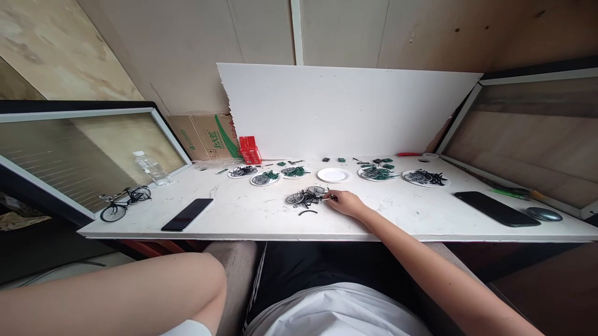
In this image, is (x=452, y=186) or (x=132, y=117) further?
(x=132, y=117)

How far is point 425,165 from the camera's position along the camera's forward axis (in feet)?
2.349

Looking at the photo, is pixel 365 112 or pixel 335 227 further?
pixel 365 112

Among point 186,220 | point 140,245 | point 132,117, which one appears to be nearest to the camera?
point 186,220

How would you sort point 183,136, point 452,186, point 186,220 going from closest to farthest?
point 186,220, point 452,186, point 183,136

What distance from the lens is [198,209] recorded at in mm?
526

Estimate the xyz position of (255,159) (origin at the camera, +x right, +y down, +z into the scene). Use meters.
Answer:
(-0.248, -0.070, 0.850)

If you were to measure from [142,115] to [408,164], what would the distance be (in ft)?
4.502

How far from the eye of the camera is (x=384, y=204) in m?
0.479

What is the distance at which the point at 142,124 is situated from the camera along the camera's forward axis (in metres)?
0.740

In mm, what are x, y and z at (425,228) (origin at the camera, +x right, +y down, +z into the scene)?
(337, 211, 387)

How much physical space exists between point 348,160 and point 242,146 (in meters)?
0.600

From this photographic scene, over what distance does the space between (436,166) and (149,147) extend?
1473 mm

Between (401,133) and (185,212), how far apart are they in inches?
41.93

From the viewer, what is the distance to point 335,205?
439 mm

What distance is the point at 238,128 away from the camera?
795mm

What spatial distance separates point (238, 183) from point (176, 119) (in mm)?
621

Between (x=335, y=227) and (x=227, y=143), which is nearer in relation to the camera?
(x=335, y=227)

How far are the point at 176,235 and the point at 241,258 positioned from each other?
0.220 meters

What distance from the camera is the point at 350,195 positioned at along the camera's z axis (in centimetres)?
44.7

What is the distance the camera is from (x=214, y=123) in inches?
31.06

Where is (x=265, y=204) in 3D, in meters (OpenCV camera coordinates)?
(-0.115, 0.168, 0.518)

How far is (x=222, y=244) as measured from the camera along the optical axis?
45.5cm
